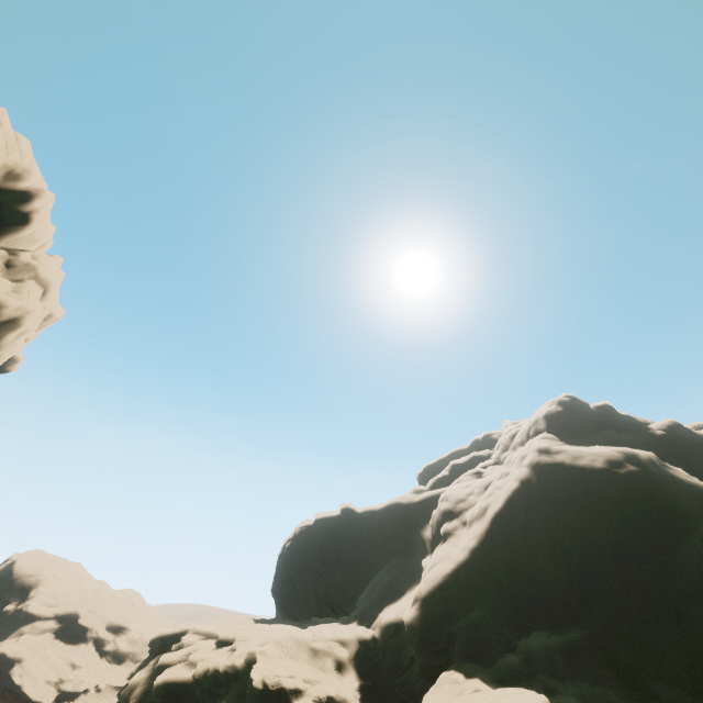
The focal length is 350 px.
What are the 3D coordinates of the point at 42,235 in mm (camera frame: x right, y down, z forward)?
(-25662, -9618, 29172)

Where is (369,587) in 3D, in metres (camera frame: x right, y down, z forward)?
(1.78, 23.10, 34.47)

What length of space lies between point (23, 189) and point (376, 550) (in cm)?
4764

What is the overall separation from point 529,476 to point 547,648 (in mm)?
12185

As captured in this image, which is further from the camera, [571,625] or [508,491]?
[508,491]

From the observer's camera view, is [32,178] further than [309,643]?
Yes

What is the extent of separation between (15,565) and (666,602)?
107 m

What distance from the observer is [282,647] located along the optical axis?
22062 millimetres

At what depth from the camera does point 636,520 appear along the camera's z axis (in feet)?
77.5

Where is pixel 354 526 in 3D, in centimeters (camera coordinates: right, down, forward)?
(35, 2223, 4459)

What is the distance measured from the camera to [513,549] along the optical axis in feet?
86.3

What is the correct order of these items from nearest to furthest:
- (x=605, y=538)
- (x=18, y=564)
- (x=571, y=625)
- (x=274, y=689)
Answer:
(x=274, y=689), (x=571, y=625), (x=605, y=538), (x=18, y=564)

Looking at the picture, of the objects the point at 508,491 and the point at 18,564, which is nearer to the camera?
the point at 508,491

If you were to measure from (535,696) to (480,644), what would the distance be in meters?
5.68

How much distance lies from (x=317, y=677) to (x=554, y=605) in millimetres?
15792

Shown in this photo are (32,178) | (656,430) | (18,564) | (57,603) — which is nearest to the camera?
(32,178)

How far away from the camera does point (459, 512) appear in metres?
33.6

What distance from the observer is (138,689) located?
86.0ft

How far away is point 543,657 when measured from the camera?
63.8 ft

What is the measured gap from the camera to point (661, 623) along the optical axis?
67.7 ft

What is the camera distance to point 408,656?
23859mm

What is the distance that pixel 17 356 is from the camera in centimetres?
3753

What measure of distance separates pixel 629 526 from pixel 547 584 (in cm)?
677
